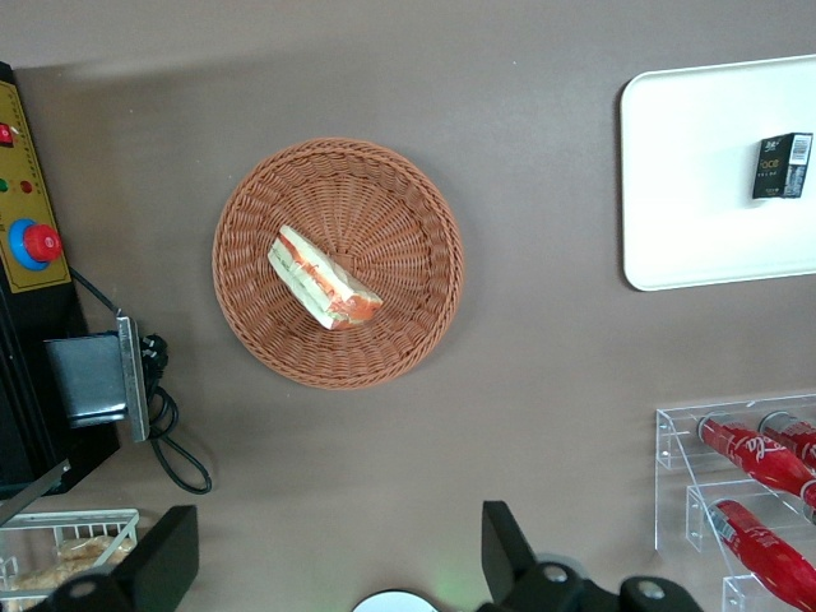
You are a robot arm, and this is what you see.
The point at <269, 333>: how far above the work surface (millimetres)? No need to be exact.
29 mm.

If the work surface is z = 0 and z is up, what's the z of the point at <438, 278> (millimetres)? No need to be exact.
30 mm.

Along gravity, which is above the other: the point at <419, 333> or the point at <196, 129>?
The point at <419, 333>.

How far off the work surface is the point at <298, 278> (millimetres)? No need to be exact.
82 mm.

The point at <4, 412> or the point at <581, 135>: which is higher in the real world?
The point at <4, 412>.

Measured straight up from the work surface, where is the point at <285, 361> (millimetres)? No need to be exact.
43 mm.

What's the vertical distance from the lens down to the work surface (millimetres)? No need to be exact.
635 mm.

